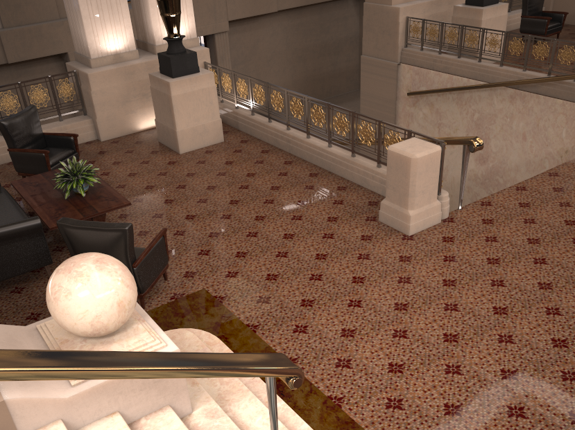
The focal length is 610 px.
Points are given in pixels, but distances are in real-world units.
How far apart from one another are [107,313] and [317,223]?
350cm

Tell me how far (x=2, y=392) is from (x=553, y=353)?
3.68 m

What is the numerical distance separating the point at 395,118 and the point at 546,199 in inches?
243

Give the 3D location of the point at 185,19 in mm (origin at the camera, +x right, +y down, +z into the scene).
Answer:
(-1550, -2926, 9717)

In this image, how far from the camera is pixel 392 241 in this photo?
6.04 m

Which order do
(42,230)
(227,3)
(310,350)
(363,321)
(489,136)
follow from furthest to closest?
1. (227,3)
2. (489,136)
3. (42,230)
4. (363,321)
5. (310,350)

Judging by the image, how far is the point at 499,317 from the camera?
15.9ft

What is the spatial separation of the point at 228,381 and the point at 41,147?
5260 millimetres

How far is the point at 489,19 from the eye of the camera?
11244 mm

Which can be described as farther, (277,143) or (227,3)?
(227,3)

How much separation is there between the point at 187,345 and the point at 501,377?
7.48 feet

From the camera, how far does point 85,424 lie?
3207 millimetres

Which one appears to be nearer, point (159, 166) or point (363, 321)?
point (363, 321)

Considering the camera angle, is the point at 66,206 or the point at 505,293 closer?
the point at 505,293

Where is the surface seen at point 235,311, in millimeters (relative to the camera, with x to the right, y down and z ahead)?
(-441, 813, 5116)

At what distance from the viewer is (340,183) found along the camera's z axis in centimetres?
734

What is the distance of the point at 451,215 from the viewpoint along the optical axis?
21.2 feet

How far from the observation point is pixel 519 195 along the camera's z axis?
678 cm

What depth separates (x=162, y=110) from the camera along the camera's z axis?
8.61 m

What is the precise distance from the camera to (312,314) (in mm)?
5010

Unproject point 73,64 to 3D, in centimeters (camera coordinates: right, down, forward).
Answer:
(-320, -223, 943)

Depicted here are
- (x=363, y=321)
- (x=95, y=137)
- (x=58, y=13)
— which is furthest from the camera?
(x=58, y=13)

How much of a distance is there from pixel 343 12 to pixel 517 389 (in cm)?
1769
